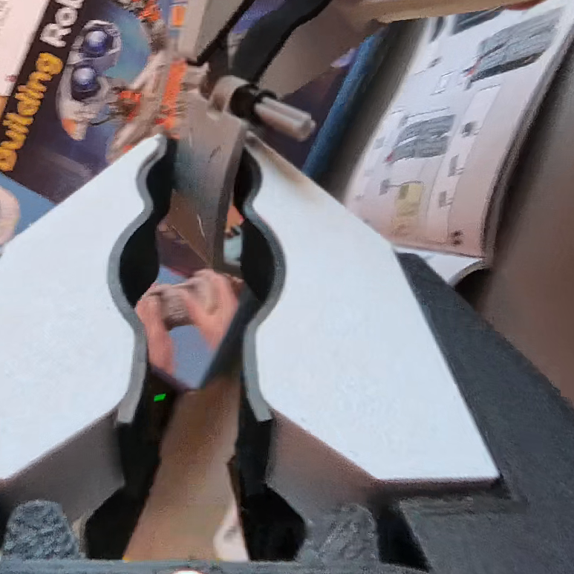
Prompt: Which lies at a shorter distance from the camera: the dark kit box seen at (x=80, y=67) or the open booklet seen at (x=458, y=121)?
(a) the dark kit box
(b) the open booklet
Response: (b)

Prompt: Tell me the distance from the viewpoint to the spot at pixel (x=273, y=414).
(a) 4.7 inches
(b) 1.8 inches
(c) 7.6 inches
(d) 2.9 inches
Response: (d)

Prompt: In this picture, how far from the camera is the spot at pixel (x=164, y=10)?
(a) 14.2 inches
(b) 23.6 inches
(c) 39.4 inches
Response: (a)

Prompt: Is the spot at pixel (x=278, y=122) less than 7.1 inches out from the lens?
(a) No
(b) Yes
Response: (b)

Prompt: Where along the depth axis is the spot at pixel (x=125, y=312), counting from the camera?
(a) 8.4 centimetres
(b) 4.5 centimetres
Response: (a)

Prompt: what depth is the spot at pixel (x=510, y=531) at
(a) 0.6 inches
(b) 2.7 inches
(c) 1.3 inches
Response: (b)

